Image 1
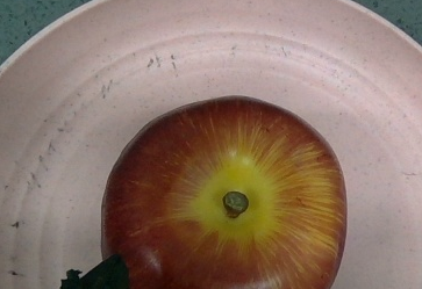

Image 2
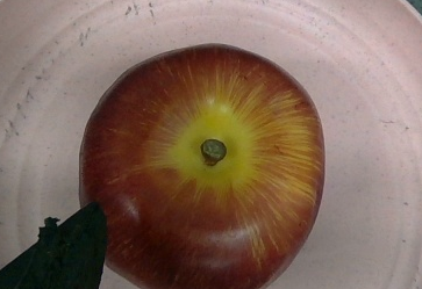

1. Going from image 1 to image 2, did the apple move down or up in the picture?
Up
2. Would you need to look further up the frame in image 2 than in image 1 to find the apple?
Yes
